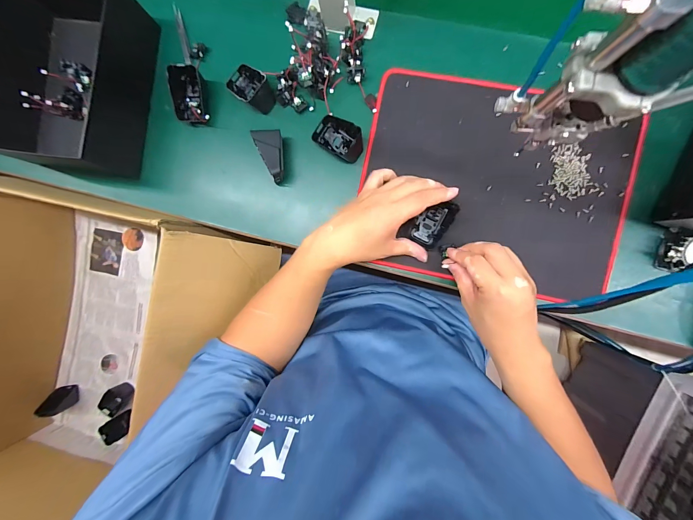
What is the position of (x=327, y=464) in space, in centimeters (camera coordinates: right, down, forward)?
(-1.5, 16.2, 23.0)

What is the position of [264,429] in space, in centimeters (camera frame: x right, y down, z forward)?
(-7.2, 15.0, 25.8)

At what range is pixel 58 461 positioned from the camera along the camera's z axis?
593 mm

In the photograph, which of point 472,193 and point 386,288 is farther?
point 386,288

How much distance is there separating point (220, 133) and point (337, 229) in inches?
9.73

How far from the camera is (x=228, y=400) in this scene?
303mm

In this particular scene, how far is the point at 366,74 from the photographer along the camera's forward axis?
40.6 centimetres

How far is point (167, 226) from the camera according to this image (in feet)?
1.287

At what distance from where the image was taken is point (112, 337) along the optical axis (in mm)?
608

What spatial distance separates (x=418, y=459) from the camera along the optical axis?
24.5cm

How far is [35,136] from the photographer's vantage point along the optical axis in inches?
17.41

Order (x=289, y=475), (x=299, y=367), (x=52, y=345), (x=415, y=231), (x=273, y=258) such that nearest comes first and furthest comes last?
(x=289, y=475) < (x=299, y=367) < (x=415, y=231) < (x=273, y=258) < (x=52, y=345)

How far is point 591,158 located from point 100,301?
2.905 feet

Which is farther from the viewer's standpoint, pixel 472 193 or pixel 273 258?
pixel 273 258

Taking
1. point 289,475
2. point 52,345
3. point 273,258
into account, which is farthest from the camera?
point 52,345

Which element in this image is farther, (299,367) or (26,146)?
(26,146)

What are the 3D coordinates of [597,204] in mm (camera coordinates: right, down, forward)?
(324, -72, 377)

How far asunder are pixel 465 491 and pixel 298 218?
0.352 metres

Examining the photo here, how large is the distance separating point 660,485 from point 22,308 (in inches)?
53.58

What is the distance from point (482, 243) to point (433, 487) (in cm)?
25.6

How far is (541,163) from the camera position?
384mm

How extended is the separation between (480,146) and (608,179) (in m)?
0.166

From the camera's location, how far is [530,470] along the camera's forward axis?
0.272m
